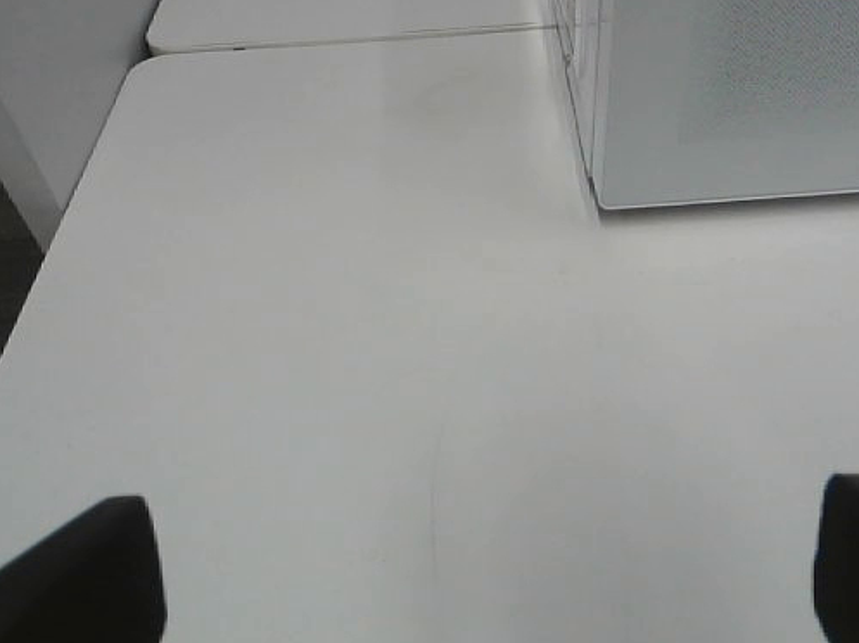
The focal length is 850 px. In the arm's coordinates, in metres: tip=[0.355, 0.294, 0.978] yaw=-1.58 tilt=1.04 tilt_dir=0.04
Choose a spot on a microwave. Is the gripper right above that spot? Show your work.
Microwave: at (742, 68)
Where the gripper would land: below the image
Error right in the image ≈ 0.127 m
Error up in the image ≈ 0.326 m
Image right, in the arm's axes = (cos(yaw), sin(yaw)) = (cos(-1.58), sin(-1.58)) = (-0.009, -1.000)
Image up, in the arm's axes = (-sin(yaw), cos(yaw)) = (1.000, -0.009)
Move = error right * image right + error up * image up = 0.127 * (-0.009, -1.000) + 0.326 * (1.000, -0.009) = (0.325, -0.130) m
New position = tip + move = (0.355, 0.294) + (0.325, -0.130) = (0.680, 0.164) m
Length of the move = sqrt(0.325^2 + (-0.130)^2) = 0.350 m
Lined up (within 0.02 m)? 0.350 >= 0.02, so no
